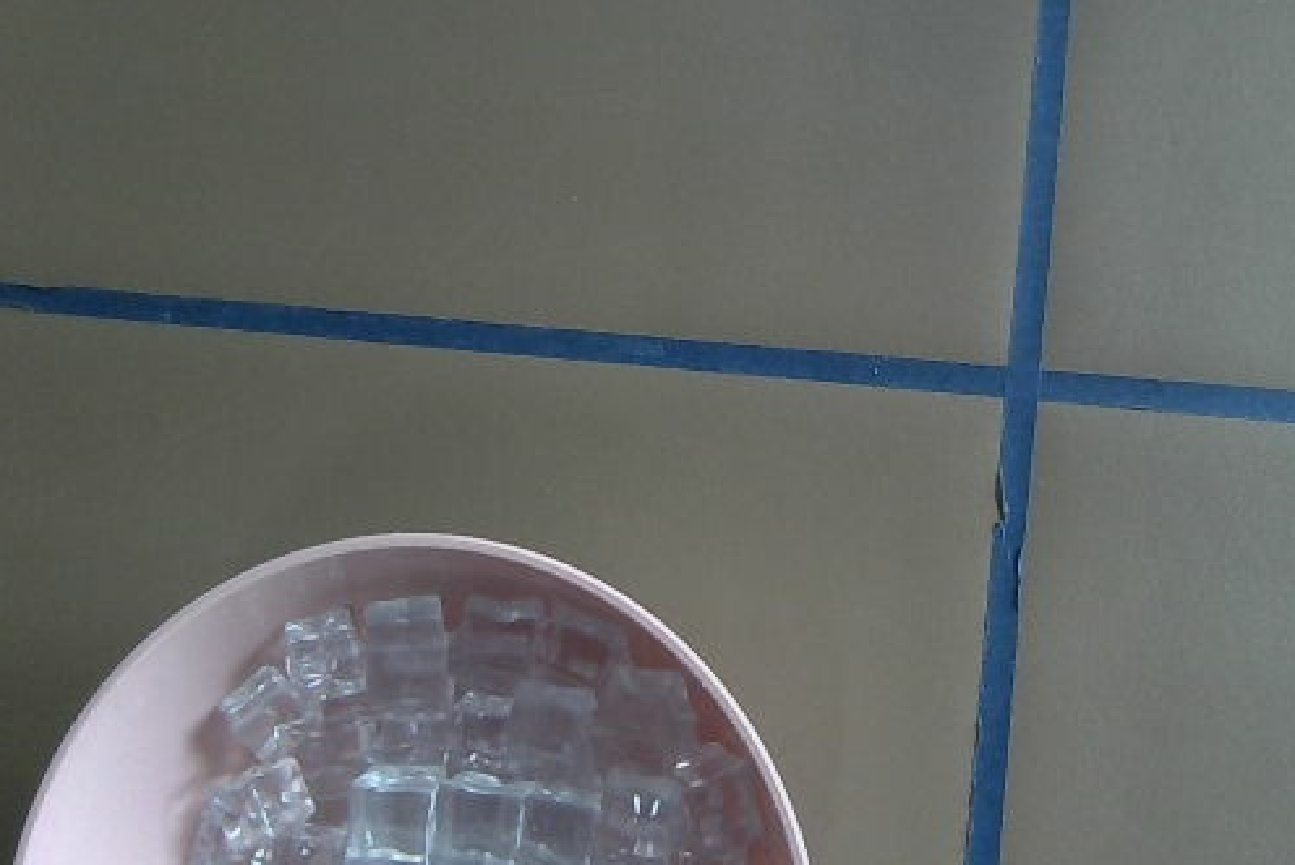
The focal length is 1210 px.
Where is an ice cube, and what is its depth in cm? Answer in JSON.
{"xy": [270, 712], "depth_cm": 34.3}
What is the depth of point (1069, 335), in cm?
38.7
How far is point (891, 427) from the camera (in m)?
0.39
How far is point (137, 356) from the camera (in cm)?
41.5
